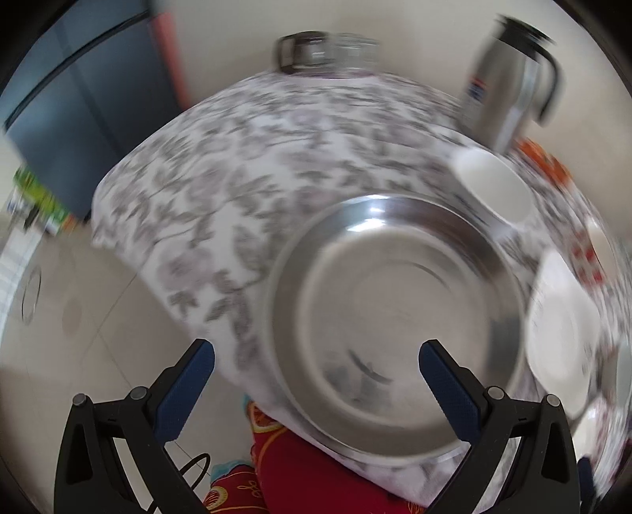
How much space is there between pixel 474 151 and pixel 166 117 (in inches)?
56.85

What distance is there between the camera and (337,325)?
196 millimetres

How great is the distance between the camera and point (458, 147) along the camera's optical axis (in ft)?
0.98

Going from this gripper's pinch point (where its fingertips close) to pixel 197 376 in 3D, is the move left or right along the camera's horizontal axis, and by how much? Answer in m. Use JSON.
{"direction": "left", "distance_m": 0.049}

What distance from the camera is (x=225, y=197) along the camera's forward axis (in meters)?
0.26

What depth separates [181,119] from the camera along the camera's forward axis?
0.37m

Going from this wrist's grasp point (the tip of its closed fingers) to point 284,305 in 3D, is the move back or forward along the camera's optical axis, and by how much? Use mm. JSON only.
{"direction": "forward", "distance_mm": 60}

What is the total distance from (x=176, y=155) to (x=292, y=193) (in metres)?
0.23

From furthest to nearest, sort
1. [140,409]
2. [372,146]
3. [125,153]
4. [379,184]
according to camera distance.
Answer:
[125,153]
[372,146]
[379,184]
[140,409]

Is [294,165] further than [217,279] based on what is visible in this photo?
Yes

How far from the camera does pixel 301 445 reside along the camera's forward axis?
0.17 metres

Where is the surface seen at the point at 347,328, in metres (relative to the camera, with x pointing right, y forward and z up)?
(0.027, 0.195, -0.046)

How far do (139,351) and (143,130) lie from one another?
1.09m

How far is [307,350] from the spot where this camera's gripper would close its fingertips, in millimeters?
64

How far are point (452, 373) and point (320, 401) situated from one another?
0.12 meters

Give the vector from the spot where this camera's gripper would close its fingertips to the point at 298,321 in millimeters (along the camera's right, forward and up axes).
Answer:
(-14, 68, -6)

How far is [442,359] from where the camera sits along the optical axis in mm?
86

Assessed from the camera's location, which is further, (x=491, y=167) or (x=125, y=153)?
(x=125, y=153)

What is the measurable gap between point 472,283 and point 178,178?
1.262ft

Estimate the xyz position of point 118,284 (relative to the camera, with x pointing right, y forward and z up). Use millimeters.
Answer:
(-741, 693, -47)

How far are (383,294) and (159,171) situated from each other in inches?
14.14

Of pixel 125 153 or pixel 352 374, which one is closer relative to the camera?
pixel 352 374

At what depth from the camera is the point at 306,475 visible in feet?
0.47

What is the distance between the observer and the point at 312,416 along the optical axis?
141 millimetres

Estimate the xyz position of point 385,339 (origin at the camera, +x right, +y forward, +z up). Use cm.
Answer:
(5.8, 19.0, -5.5)

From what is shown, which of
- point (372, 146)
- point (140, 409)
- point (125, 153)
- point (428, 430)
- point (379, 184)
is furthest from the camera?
point (125, 153)

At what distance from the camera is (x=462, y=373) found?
0.241 feet
